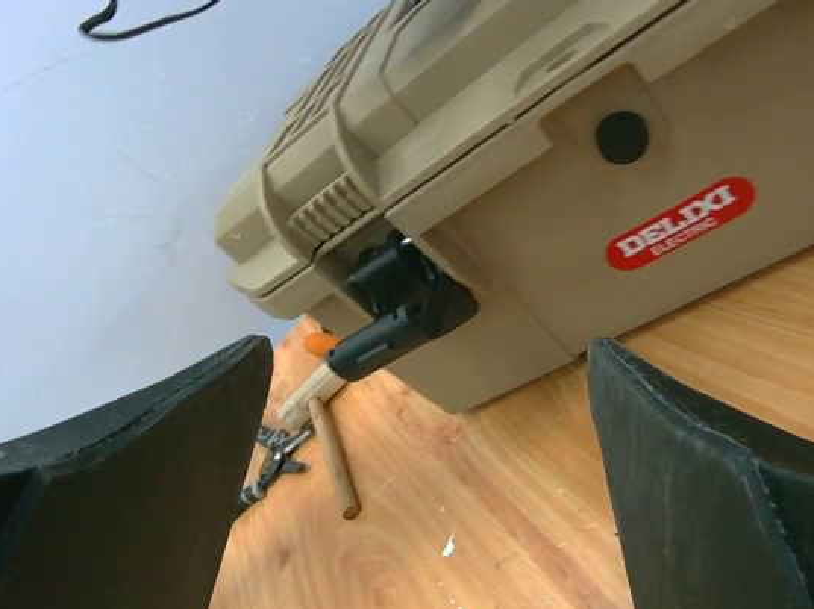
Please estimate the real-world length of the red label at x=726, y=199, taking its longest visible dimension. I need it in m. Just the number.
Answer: 0.078
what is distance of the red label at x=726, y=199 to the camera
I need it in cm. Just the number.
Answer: 28.9
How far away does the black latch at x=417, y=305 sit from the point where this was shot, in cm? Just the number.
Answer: 27.1
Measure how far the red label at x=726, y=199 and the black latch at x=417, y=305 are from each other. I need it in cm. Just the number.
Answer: 16.1
